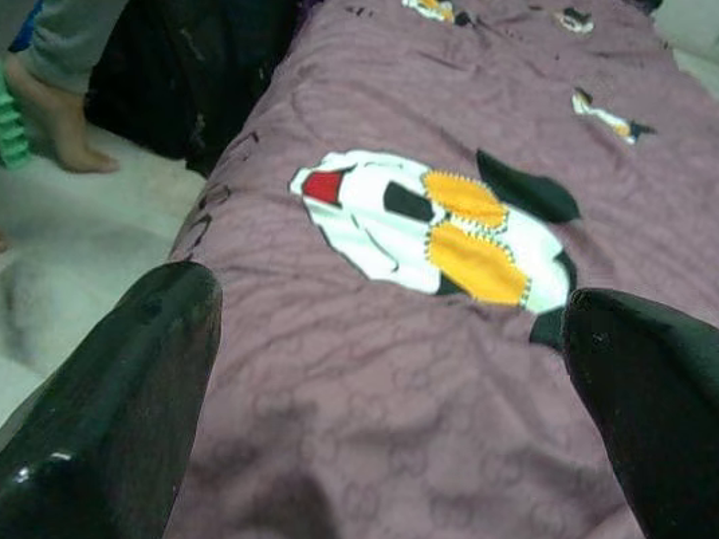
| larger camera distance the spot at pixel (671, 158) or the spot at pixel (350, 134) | The spot at pixel (671, 158). |
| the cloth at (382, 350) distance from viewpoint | 24.0 cm. |
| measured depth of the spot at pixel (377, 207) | 35.9 cm. |
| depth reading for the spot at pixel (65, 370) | 6.6 cm. |
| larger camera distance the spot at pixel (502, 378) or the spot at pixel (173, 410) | The spot at pixel (502, 378). |
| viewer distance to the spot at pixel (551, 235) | 39.5 cm. |
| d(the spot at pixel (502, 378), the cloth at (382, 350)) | 5.5 cm. |
